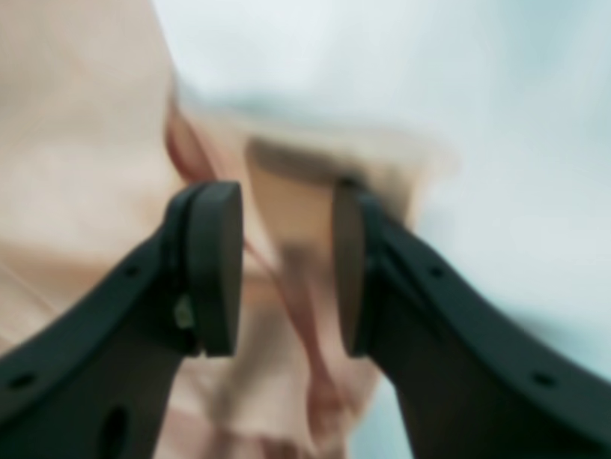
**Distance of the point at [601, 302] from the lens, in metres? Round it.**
0.13

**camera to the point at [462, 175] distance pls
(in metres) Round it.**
0.13

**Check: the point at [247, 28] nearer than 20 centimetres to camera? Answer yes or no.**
yes

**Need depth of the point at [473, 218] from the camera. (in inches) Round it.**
5

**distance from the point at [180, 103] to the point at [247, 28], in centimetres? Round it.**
4

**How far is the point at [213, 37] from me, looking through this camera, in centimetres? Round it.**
15

